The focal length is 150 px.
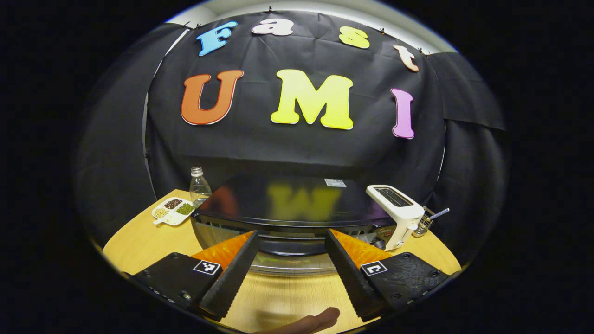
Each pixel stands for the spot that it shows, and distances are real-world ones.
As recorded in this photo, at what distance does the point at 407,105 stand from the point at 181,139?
42.23 inches

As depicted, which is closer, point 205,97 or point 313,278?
point 313,278

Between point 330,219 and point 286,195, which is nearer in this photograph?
point 330,219

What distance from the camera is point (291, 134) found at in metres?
0.55

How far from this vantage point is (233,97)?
493 millimetres

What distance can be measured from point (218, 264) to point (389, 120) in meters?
0.74

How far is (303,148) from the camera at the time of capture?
0.56 meters

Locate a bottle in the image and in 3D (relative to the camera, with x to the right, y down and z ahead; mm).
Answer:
(199, 186), at (-228, 46, 300)

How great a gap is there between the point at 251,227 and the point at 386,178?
2.104ft

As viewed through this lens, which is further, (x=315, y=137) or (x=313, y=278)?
(x=315, y=137)

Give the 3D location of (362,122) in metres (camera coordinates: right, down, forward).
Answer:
(0.283, -0.224, 0.548)

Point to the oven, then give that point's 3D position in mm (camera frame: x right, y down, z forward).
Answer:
(288, 204), at (-10, 61, 221)

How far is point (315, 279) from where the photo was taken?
222 mm

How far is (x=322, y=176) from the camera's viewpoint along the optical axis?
585 mm

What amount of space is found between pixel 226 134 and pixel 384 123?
67.1 centimetres

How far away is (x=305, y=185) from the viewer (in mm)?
300

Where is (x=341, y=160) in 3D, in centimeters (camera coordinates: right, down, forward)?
(18.9, -4.2, 57.9)

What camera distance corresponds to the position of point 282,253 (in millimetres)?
165

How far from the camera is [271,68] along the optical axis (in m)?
0.48

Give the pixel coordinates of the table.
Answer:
(139,241)
